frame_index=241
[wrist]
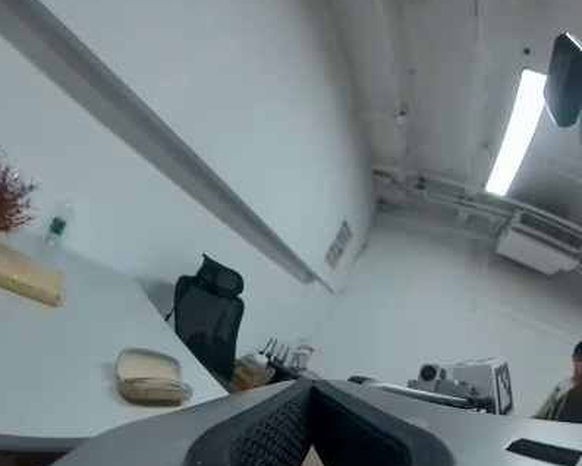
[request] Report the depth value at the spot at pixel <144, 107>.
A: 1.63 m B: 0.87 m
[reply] B
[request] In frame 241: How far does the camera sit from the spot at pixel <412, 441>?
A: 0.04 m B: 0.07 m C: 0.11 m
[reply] A
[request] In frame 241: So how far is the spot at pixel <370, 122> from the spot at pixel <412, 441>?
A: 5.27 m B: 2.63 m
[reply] B
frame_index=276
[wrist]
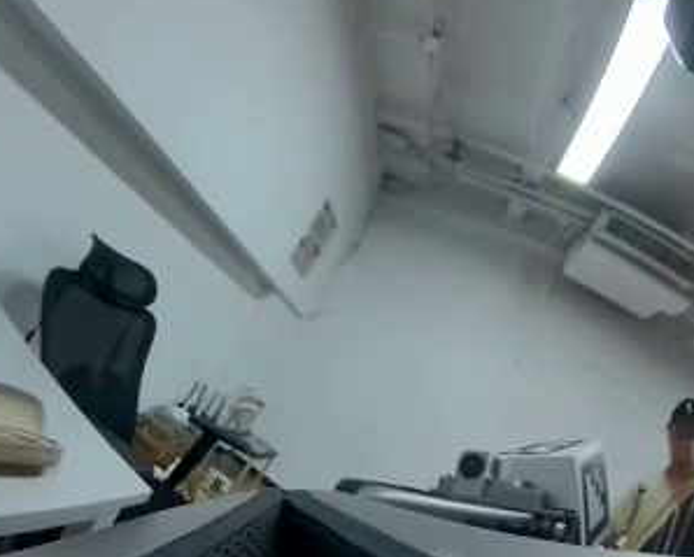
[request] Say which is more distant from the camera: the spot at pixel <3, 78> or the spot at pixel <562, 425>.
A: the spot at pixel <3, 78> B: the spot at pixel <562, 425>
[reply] B
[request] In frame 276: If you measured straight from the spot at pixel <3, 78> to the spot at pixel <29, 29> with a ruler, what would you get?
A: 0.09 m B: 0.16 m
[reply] B
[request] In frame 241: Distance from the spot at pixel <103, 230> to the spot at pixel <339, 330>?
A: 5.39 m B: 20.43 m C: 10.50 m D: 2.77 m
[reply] D
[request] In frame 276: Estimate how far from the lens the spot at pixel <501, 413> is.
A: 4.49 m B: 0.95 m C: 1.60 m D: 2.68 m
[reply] D
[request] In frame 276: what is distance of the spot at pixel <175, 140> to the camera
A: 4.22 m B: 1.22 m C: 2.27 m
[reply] B
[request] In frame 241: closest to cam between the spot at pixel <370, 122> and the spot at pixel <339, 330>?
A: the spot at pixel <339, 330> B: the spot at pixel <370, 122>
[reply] B
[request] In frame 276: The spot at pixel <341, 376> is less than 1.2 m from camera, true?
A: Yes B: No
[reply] B
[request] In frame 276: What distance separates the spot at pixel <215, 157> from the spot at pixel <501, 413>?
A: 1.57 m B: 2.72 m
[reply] B
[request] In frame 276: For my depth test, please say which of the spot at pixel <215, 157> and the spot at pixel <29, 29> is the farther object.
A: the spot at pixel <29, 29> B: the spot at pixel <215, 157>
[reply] B
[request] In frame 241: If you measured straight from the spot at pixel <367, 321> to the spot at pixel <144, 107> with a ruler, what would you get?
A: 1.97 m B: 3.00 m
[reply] B
